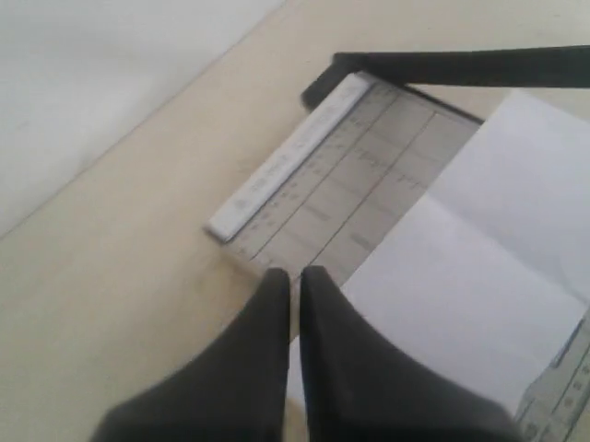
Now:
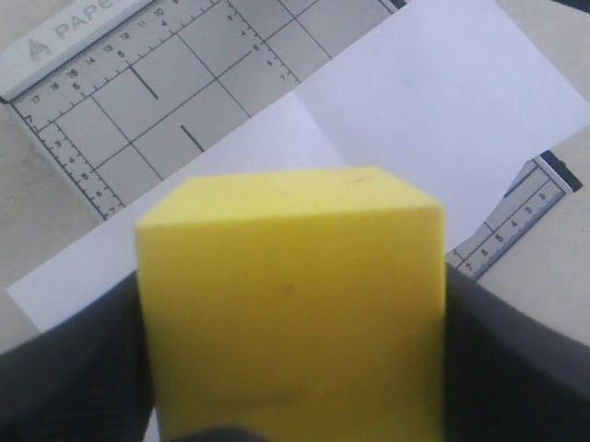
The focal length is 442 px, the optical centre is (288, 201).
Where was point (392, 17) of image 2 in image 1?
[477, 132]
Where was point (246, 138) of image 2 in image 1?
[401, 234]
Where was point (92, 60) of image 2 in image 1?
[276, 204]
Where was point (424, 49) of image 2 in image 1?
[510, 147]
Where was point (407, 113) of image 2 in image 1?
[517, 193]
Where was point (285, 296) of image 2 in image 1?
moved
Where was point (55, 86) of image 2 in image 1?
[256, 226]
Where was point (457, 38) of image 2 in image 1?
[532, 135]
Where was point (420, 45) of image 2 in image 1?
[507, 145]
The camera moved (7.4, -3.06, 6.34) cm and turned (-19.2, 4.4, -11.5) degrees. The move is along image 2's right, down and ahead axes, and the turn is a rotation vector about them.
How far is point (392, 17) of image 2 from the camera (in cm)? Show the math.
In image 1: (477, 132)
Lens distortion: small
Without the rotation = (477, 132) rotated by (19.2, -4.4, 11.5) degrees = (481, 12)
Disparity in x = 481 - 392 = 89 px
Pixels from centre = 481 - 288 = 193 px
Depth = (focal length * move right - pixels from centre * move ahead) / disparity = (442 * 7.4 - 193 * 6.34) / 89 = (3270.8 - 1223.62) / 89 = 2047.18 / 89 = 23.0 cm
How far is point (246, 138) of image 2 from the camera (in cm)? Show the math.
In image 1: (401, 234)
Lens distortion: small
Without the rotation = (401, 234) rotated by (19.2, -4.4, 11.5) degrees = (374, 104)
Disparity in x = 374 - 246 = 128 px
Pixels from centre = 374 - 288 = 86 px
Depth = (focal length * move right - pixels from centre * move ahead) / disparity = (442 * 7.4 - 86 * 6.34) / 128 = (3270.8 - 545.24) / 128 = 2725.56 / 128 = 21.3 cm
